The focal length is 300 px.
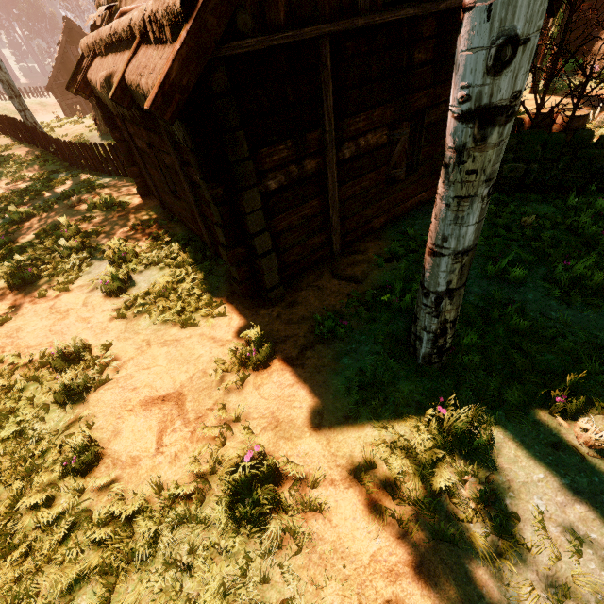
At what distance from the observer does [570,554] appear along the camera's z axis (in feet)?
8.91

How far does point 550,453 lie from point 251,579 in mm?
3372

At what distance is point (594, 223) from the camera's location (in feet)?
19.7

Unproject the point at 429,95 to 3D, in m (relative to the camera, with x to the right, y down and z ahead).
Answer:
(2.52, -4.06, 5.94)

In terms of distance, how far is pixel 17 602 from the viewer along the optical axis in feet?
9.75

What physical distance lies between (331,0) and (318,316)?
15.2ft

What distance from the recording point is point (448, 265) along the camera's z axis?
3148 mm

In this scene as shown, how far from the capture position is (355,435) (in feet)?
12.2

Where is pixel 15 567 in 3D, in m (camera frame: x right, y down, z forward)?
(-3.01, 2.79, 3.17)

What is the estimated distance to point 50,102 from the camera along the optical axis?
43188 mm

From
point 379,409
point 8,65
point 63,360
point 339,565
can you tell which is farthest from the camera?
point 8,65

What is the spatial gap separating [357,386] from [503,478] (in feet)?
5.99

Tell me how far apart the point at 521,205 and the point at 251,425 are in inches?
299

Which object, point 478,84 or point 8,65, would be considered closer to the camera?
point 478,84

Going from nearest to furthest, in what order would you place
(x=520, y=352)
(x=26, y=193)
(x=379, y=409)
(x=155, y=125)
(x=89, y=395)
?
(x=379, y=409), (x=520, y=352), (x=89, y=395), (x=155, y=125), (x=26, y=193)

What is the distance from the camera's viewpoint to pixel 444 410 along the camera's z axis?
3580 mm

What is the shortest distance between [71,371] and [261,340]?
324 cm

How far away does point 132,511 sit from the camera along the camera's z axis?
3398 mm

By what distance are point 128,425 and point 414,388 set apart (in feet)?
13.1

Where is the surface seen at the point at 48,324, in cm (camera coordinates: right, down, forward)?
(-517, 45, 616)

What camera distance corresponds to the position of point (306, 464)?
11.7ft

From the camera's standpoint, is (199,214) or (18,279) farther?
(18,279)

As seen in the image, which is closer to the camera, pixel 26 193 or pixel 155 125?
pixel 155 125
